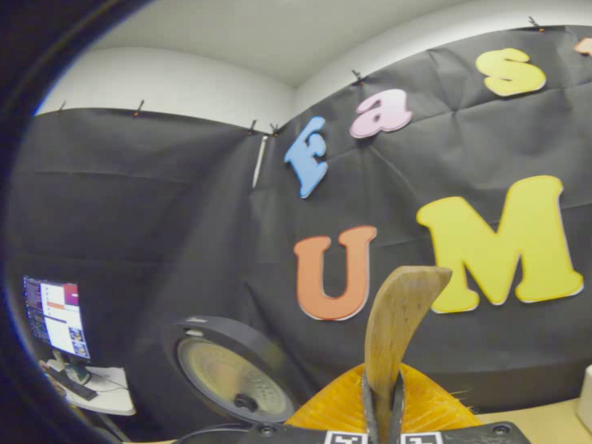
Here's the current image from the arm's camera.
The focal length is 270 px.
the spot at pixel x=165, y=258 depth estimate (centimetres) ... 98
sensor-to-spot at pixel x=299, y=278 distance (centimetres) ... 90
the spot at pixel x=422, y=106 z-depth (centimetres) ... 72
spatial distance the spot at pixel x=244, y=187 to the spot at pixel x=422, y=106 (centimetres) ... 86
